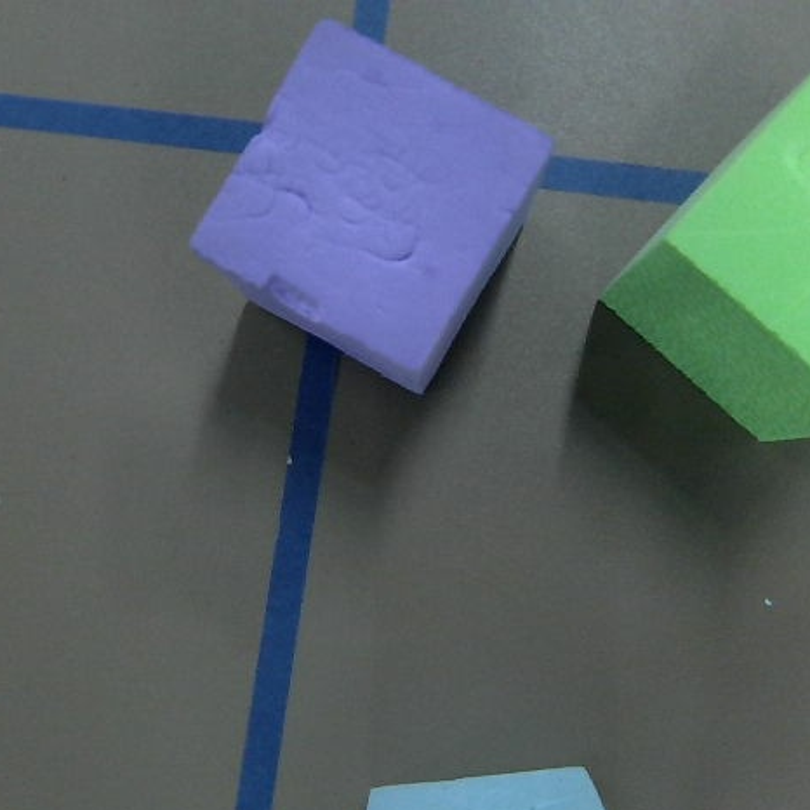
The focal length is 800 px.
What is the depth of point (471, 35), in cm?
23.4
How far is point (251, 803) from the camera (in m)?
0.222
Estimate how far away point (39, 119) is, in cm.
23.7
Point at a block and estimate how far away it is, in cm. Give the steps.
Location: (365, 218)
Endpoints: (302, 327), (441, 80)
Apparent span = √((441 - 302)² + (327 - 80)²) = 283 px
Actual span ≈ 6.2 cm
Distance = focal length · actual span / apparent span = 800 · 6.2 / 283 = 17.5 cm
